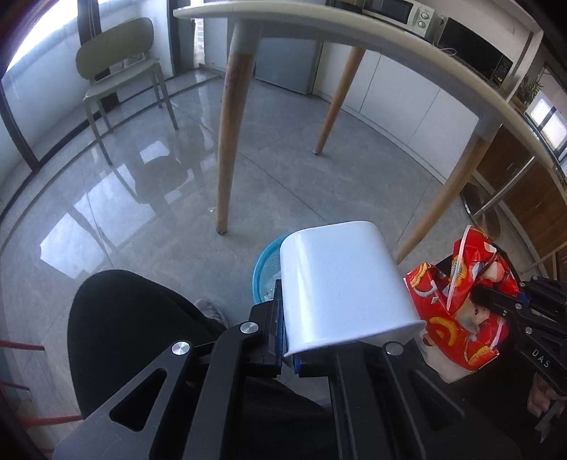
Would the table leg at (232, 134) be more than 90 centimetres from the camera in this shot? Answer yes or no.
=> No.
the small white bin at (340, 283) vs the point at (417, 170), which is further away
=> point at (417, 170)
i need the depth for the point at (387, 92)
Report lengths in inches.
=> 38.1
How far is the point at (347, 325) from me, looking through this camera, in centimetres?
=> 7.2
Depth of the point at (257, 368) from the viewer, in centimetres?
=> 6.7
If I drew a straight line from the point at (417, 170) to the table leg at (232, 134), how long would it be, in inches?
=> 43.7
